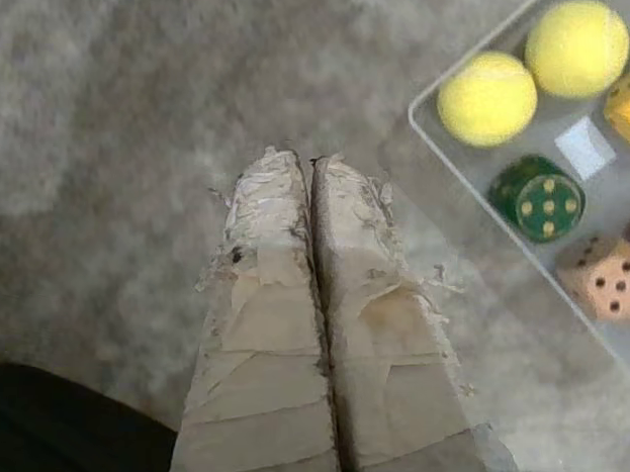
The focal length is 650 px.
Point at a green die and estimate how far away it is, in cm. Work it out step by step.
Pixel: (537, 196)
Opposite edges: (507, 167), (570, 230)
Apparent size = √((570 - 507)² + (230 - 167)²) = 89 px
Real size ≈ 6.2 cm
Distance = focal length × real size / apparent size = 650 × 6.2 / 89 = 45.3 cm
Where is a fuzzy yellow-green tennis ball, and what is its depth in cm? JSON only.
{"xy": [577, 42], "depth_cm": 42.1}
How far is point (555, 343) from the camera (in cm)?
53.0
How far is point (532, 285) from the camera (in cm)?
52.0
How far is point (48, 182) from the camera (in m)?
0.525
